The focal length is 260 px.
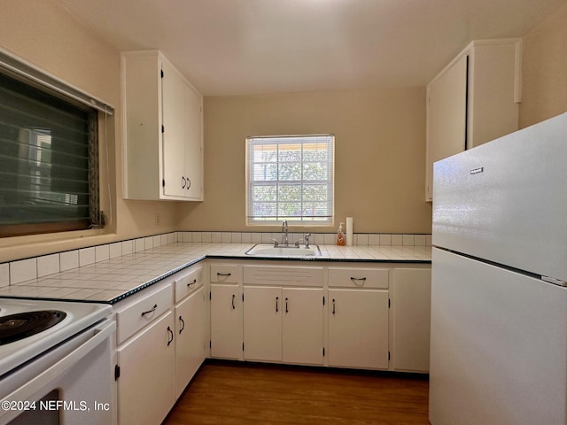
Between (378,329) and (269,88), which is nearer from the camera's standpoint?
(378,329)

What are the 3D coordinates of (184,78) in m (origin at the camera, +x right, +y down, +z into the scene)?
(-0.86, -1.17, 2.24)

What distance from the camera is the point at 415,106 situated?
2.44 m

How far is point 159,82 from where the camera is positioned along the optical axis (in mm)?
1890

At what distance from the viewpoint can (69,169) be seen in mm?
1631

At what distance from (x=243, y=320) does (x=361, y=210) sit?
58.3 inches

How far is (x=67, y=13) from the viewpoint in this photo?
4.88 feet

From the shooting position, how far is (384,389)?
1.83 m

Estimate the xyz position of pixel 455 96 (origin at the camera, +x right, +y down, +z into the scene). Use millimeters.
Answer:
(1298, -877, 1937)

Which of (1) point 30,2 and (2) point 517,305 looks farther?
(1) point 30,2

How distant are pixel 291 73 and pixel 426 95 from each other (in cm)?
128

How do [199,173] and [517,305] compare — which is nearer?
[517,305]

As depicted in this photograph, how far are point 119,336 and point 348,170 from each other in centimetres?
218

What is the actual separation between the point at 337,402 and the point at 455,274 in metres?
1.17

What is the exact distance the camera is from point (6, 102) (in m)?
1.26

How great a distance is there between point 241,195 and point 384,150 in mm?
1481

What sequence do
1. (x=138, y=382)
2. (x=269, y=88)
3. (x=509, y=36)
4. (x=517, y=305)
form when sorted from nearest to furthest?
(x=517, y=305)
(x=138, y=382)
(x=509, y=36)
(x=269, y=88)

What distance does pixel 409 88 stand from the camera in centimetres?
243

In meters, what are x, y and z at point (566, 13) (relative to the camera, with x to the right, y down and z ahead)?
(1.59, -1.11, 1.44)

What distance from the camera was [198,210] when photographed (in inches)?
107

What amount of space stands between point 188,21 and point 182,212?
173cm

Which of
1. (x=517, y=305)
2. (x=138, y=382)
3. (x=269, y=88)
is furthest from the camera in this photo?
(x=269, y=88)

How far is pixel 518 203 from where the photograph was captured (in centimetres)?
84
